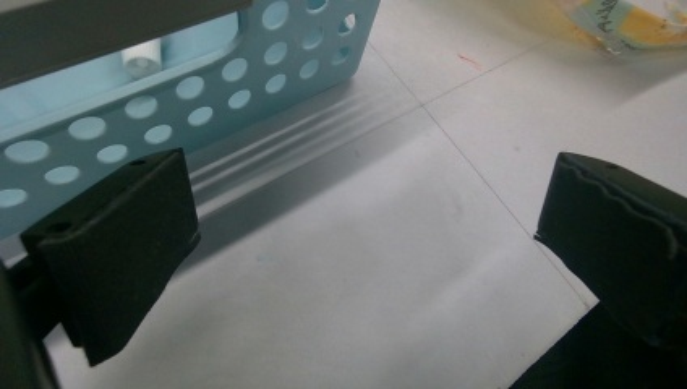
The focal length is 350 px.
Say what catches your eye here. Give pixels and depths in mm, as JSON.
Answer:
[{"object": "light blue basket", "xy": [243, 73], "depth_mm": 116}]

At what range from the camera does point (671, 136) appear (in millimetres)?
178

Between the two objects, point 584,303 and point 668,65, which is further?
point 668,65

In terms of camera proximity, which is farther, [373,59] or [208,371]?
[373,59]

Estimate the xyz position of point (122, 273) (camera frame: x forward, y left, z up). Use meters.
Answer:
(0.063, 0.040, -0.014)

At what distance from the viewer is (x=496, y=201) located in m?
0.149

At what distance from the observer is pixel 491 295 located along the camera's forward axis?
132 millimetres

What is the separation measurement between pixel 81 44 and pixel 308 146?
9.0 centimetres

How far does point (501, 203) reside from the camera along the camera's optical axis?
5.87 inches

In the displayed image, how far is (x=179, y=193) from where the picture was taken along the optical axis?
0.258 ft

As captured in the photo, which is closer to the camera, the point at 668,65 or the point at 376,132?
the point at 376,132

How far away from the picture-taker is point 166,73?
0.329ft

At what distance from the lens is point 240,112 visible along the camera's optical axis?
0.135 meters

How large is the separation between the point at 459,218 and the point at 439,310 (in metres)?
0.038

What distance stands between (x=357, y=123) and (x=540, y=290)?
0.329ft

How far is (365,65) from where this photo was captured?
0.170 meters

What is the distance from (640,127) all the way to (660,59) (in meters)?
0.058

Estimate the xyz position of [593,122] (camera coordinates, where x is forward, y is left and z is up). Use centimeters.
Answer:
(17.6, -12.6, 3.6)
